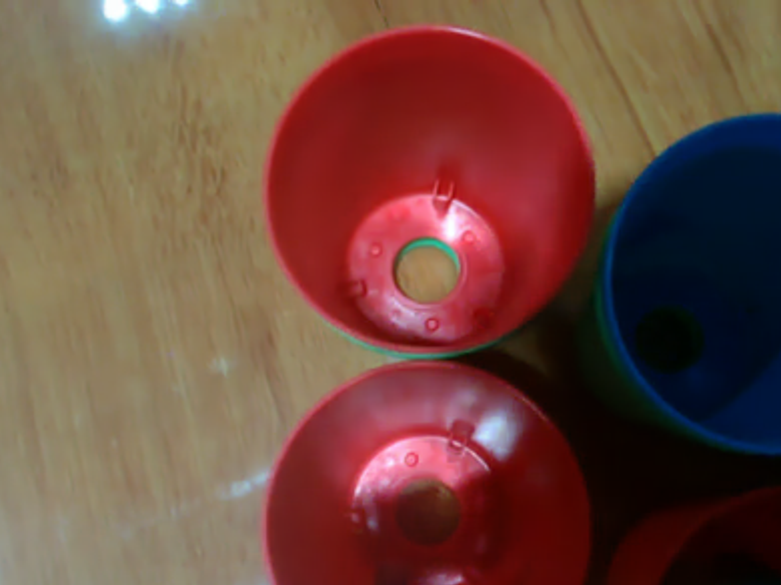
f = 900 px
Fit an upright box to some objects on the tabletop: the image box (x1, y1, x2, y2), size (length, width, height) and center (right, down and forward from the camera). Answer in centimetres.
red plastic cup: [264, 26, 595, 357], [7.5, 6.5, 10.1], [1.0, -1.9, 26.2] cm

